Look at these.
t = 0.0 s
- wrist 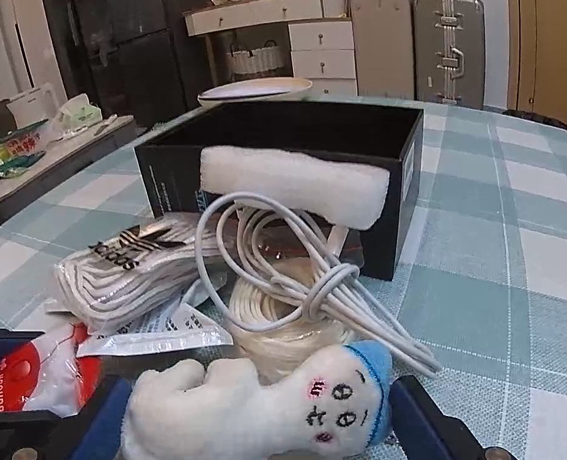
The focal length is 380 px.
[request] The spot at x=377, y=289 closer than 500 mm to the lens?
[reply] Yes.
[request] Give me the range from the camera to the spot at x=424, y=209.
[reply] 278 mm.
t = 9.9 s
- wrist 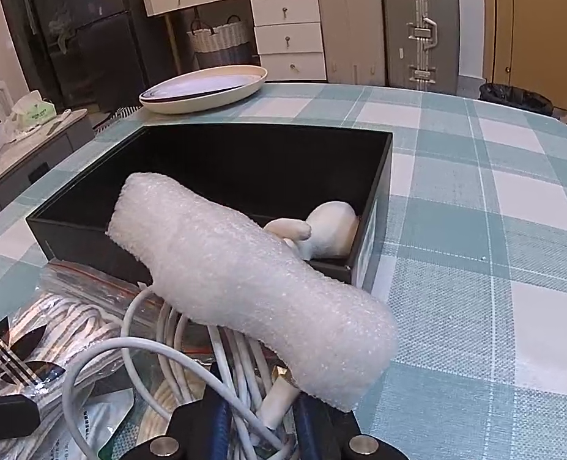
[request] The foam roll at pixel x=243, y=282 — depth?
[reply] 90 mm.
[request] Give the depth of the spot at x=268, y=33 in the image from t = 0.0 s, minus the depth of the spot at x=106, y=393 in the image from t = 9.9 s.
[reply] 2052 mm.
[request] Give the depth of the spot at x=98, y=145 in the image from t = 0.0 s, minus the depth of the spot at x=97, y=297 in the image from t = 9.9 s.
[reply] 866 mm.
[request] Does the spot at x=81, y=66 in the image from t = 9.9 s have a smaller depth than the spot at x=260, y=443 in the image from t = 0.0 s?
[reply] No.
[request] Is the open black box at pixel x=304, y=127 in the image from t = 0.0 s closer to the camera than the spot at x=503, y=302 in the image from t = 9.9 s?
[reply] No.
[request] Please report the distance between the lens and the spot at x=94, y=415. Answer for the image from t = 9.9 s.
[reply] 137 mm.
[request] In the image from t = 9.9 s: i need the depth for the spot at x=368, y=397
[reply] 155 mm.
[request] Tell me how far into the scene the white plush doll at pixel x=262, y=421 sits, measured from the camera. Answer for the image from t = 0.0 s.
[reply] 98 mm.
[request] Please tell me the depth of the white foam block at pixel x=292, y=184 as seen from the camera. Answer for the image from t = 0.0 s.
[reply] 168 mm.
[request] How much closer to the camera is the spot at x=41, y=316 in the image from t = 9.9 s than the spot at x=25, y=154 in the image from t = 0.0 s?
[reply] 887 mm.
